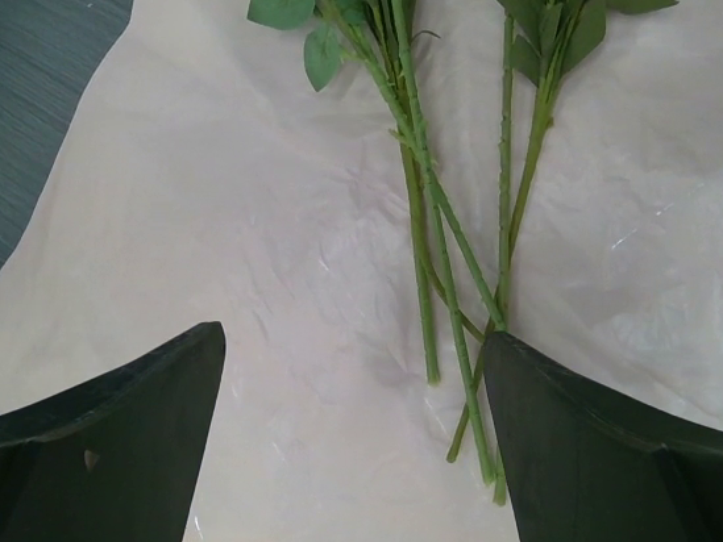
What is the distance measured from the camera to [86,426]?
0.249 feet

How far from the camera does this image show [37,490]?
64 millimetres

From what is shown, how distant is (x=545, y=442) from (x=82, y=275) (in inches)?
13.15

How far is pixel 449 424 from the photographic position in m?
0.27

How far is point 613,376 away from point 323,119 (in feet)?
0.66

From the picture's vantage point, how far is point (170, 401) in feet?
0.36

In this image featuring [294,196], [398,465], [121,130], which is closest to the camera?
[398,465]

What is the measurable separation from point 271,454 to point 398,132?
19.5 cm

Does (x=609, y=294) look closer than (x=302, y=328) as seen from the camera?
Yes

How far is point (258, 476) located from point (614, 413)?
0.26m

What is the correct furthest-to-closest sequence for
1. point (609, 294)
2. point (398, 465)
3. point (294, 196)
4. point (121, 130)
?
point (121, 130), point (294, 196), point (398, 465), point (609, 294)

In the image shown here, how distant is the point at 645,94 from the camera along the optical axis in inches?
9.44

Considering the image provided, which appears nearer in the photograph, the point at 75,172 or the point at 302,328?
the point at 302,328

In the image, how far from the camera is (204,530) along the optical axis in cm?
30.7

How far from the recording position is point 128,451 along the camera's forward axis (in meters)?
0.09

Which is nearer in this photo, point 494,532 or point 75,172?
point 494,532

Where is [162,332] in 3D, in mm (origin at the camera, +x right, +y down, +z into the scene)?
(-125, 38, 322)

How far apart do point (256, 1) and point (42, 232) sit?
0.731 ft

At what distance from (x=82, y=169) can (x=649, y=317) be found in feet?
1.16

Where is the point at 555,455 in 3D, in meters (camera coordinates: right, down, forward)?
(0.036, 0.035, 0.095)

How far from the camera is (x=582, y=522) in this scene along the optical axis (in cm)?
8.4

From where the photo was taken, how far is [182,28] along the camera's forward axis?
323 millimetres

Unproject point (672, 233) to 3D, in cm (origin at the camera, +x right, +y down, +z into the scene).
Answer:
(14.2, -1.7, 23.4)
